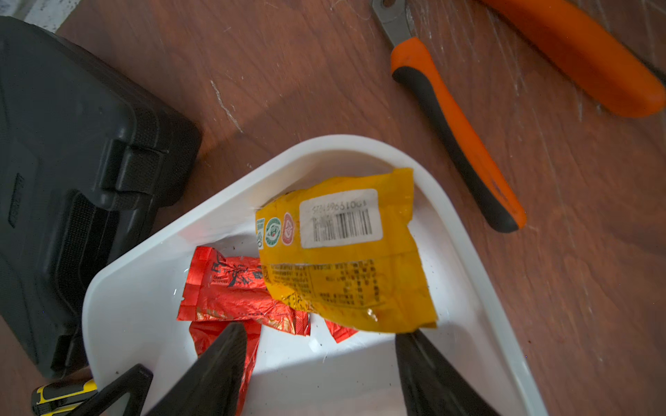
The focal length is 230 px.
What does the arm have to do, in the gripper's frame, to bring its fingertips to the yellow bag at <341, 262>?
right by 0.007 m / up by 0.028 m / forward by 0.010 m

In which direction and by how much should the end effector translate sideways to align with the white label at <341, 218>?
right by 0.007 m

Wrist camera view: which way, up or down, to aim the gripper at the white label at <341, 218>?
up

